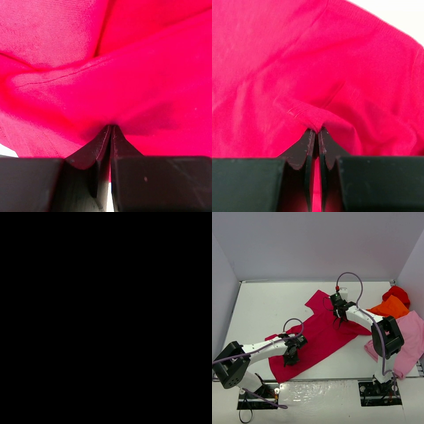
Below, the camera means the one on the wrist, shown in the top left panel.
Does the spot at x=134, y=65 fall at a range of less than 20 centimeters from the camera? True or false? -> true
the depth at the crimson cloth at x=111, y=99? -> 13.0 centimeters
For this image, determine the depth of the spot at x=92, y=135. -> 15.4 centimeters
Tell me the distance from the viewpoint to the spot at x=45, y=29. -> 11.3 centimeters
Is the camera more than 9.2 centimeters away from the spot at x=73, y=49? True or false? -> true
